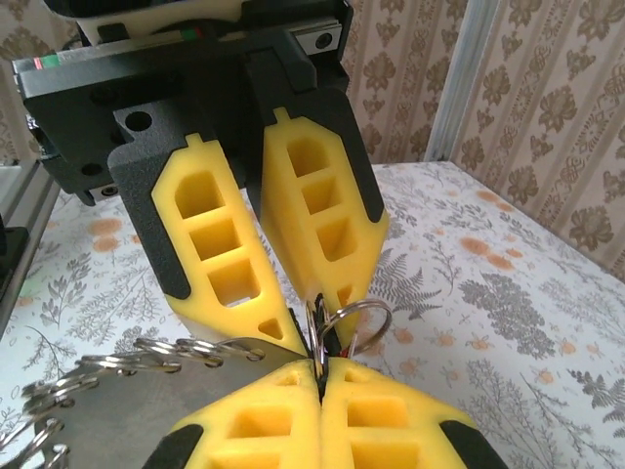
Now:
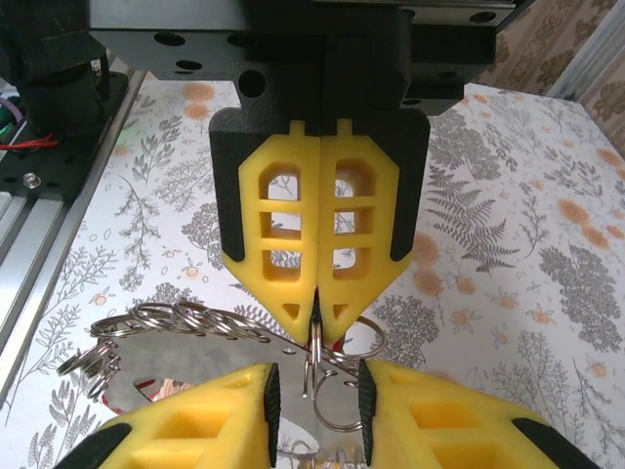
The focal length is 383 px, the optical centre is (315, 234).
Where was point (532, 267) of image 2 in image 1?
[457, 302]
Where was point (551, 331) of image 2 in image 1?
[493, 354]
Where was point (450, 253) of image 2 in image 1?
[381, 311]
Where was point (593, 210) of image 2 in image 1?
[490, 240]
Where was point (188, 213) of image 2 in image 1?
[110, 344]
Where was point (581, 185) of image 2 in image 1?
[473, 222]
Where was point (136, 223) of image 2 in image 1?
[50, 370]
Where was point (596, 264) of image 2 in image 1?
[508, 284]
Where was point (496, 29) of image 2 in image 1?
moved
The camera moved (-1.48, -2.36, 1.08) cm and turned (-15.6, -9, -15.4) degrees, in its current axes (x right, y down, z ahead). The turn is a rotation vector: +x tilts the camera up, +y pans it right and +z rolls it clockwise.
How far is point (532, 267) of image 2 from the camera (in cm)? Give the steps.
Same point in image 1: (457, 302)
Lens distortion: small
Without the rotation = (457, 302) rotated by (15.6, 9, 15.4) degrees = (514, 244)
Shift in y = 244 - 267 = -23 px
Pixels from centre = 244 - 234 = 10 px
Depth = (focal length * move down - pixels from centre * move ahead) / shift = (383 * (-2.36) - 10 * 1.08) / (-23) = (-903.88 - 10.8) / (-23) = -914.68 / (-23) = 39.8 cm
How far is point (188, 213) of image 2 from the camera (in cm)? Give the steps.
Same point in image 1: (110, 344)
Lens distortion: small
Without the rotation = (110, 344) rotated by (15.6, 9, 15.4) degrees = (179, 189)
Shift in y = 189 - 213 = -24 px
Pixels from centre = 189 - 234 = -45 px
Depth = (focal length * move down - pixels from centre * move ahead) / shift = (383 * (-2.36) - (-45) * 1.08) / (-24) = (-903.88 - (-48.6)) / (-24) = -855.28 / (-24) = 35.6 cm
